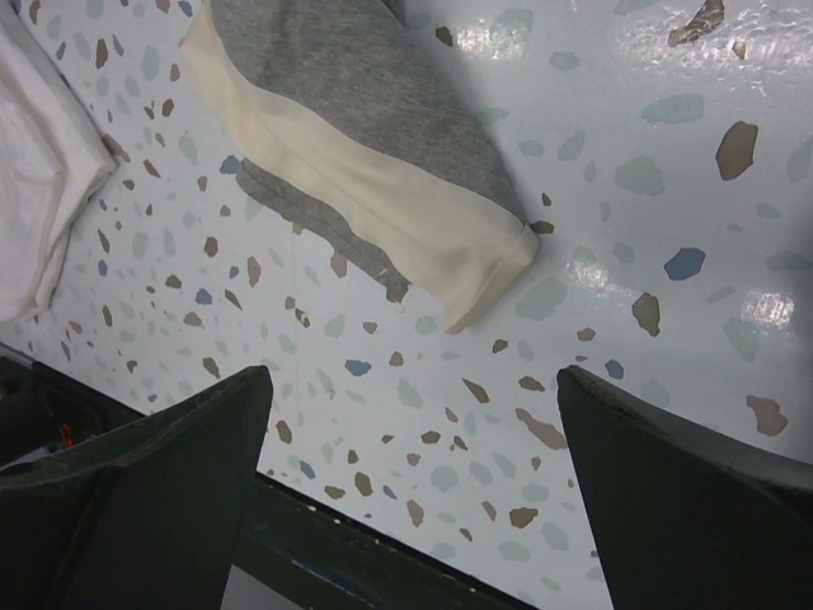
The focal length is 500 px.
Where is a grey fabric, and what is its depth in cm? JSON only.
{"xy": [263, 187], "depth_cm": 27.5}
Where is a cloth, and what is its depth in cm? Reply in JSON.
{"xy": [34, 92], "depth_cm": 37.6}
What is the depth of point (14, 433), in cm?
47.6
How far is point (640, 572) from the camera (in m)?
0.096
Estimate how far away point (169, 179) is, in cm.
33.6
